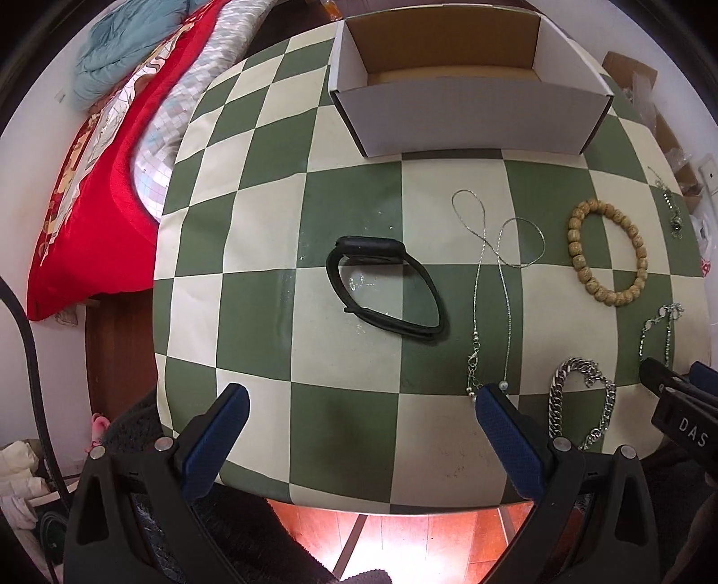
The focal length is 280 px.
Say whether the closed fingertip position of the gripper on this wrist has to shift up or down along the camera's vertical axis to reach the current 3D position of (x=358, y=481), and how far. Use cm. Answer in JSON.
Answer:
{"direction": "down", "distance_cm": 8.6}

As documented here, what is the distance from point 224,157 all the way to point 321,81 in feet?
0.428

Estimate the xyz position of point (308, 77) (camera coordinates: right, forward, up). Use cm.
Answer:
(-5.7, 22.3, 25.0)

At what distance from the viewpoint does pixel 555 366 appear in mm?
135

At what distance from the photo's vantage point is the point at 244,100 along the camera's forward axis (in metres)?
0.248

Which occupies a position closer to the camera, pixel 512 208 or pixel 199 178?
pixel 512 208

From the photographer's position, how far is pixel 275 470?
0.178 meters

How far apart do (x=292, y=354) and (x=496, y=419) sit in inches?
5.44

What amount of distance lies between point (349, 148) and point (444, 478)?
247 millimetres

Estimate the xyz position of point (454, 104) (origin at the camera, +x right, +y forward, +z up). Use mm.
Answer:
(56, 125, 119)

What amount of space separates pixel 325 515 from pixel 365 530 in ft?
0.396

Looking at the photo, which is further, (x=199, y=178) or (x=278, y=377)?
(x=199, y=178)

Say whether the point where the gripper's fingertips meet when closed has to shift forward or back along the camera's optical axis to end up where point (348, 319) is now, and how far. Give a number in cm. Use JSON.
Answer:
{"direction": "forward", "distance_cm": 4.6}

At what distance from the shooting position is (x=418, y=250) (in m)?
0.169

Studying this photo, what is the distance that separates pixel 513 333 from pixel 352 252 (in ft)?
0.348

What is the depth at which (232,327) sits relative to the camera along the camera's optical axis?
0.203 metres

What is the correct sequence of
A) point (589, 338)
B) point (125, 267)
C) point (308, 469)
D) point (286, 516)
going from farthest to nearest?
point (286, 516)
point (125, 267)
point (308, 469)
point (589, 338)

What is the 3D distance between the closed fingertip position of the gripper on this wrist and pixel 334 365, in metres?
0.048

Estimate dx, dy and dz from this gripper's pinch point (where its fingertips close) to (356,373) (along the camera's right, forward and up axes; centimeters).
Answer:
(-0.3, 4.0, -0.9)

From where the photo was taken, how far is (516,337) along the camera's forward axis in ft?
0.477

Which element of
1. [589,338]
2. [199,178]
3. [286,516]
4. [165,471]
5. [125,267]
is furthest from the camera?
[286,516]

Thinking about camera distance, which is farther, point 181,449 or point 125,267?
point 125,267

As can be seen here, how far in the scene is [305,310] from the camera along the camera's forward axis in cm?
18.6

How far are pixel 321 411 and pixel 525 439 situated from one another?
0.442 ft

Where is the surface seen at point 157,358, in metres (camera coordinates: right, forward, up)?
(-0.217, 0.231, -0.058)

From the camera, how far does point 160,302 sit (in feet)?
0.780

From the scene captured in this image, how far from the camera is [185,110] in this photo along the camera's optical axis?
0.311 metres
